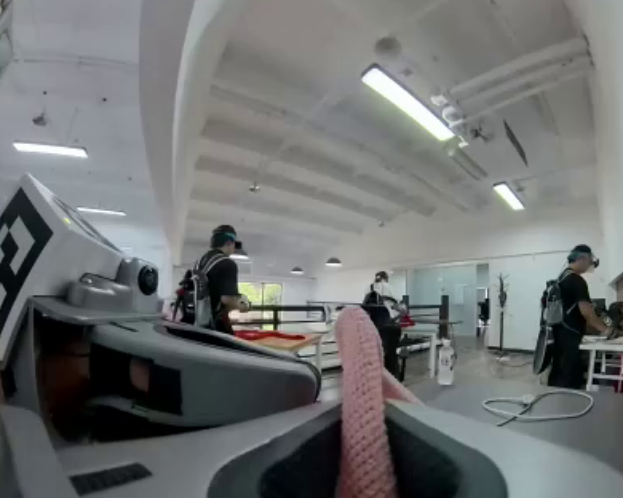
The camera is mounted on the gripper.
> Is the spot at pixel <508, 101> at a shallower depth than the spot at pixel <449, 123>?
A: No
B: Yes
B: Yes
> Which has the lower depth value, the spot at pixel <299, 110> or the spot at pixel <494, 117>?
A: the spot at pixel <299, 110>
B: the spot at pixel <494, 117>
B: the spot at pixel <494, 117>
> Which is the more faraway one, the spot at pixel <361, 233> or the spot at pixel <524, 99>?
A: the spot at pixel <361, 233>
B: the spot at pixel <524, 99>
A: the spot at pixel <361, 233>
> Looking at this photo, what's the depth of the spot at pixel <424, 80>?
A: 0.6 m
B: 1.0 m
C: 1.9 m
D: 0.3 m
C: 1.9 m
